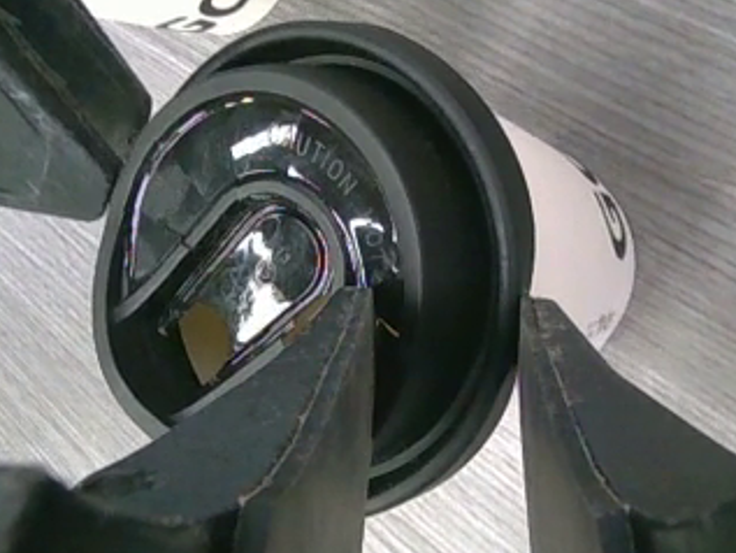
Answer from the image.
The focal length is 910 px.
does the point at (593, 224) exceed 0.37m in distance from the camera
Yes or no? No.
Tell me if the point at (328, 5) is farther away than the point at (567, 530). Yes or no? Yes.
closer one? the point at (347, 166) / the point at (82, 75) The point at (347, 166).
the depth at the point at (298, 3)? 0.309m.
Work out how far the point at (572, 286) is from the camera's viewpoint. 0.174m.
